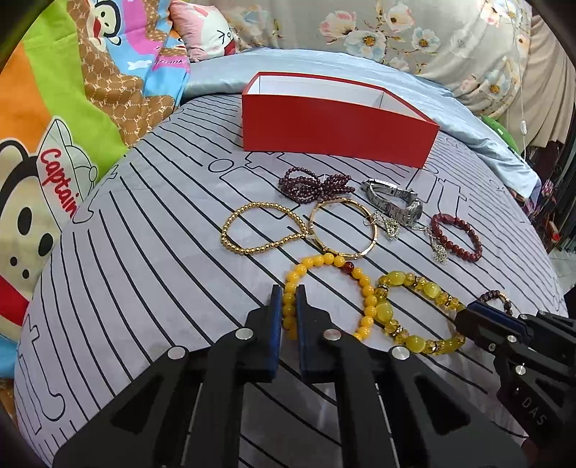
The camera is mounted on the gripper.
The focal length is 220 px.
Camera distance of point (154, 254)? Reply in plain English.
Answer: Depth: 13.6 centimetres.
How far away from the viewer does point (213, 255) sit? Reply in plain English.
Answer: Approximately 14.2 centimetres.
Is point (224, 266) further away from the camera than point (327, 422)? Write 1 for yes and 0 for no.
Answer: 1
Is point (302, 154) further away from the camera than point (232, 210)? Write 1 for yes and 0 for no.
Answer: 1
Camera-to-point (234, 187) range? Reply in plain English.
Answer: Point (234, 187) sits about 18.6 centimetres away.
